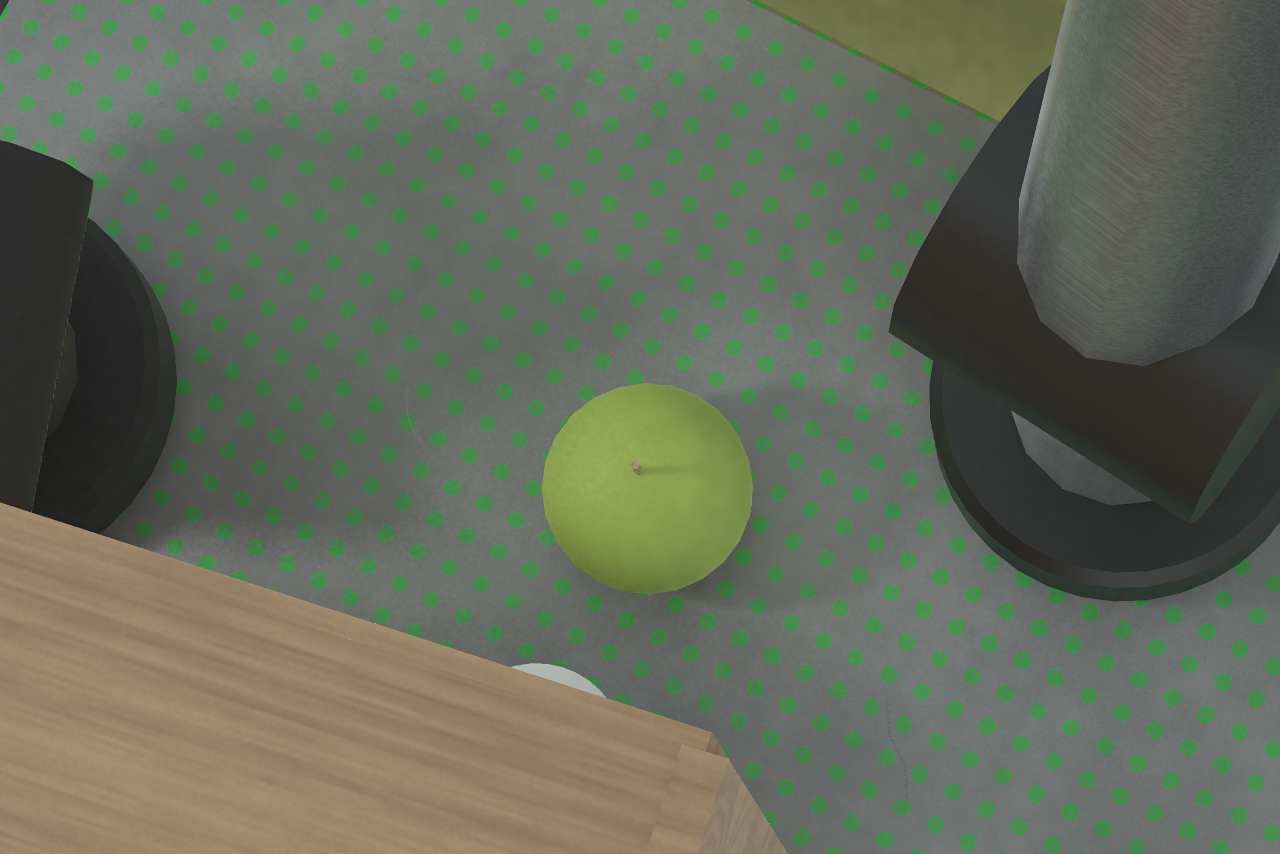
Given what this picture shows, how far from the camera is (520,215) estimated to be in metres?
1.461

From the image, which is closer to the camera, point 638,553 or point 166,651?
point 166,651

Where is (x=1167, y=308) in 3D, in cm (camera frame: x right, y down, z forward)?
(13.4, -3.0, 117.7)

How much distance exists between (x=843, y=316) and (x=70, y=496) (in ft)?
0.806

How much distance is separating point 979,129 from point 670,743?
688mm

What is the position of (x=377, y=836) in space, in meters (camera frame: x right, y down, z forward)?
(-0.045, 0.070, 0.790)

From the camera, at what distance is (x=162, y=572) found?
0.802 m

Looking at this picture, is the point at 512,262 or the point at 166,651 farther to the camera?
the point at 512,262

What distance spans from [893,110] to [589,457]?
160mm

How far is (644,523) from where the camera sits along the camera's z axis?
1.382 m

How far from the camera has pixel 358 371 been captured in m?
1.457

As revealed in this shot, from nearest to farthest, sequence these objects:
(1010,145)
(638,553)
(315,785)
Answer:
(315,785) → (1010,145) → (638,553)

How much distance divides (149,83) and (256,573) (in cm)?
16.3

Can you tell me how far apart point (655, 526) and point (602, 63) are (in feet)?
0.555

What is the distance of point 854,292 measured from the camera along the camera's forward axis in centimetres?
144.6

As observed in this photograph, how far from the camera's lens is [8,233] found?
1.335 m

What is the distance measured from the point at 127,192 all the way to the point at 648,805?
28.38 inches

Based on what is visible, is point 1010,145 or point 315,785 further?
point 1010,145

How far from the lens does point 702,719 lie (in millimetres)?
1426

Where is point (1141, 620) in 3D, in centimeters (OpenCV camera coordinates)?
(15.3, 5.9, 141.9)

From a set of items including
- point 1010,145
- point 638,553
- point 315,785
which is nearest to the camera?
point 315,785

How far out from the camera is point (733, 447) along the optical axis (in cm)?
139.7

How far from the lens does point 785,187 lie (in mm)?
1455
